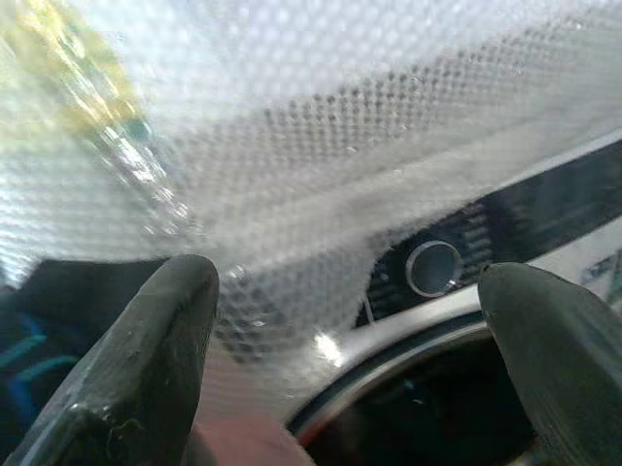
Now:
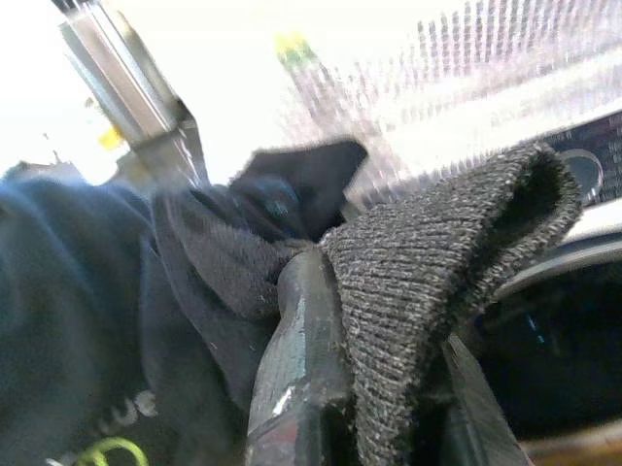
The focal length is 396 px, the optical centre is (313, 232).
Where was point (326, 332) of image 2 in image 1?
moved
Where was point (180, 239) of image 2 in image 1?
out of view
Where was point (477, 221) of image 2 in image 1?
moved
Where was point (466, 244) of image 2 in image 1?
moved
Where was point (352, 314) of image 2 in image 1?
moved
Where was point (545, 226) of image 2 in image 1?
moved
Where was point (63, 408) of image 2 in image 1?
out of view
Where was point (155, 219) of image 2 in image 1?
out of view
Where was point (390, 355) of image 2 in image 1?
moved
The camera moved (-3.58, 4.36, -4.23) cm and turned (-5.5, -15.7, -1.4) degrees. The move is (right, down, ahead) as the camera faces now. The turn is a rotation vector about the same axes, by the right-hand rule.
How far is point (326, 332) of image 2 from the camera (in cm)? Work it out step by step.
Same point in image 1: it moved, so can't triangulate
Depth ≈ 6.0 cm
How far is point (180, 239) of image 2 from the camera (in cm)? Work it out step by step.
Same point in image 1: out of view, so can't triangulate
Depth ≈ 11.9 cm
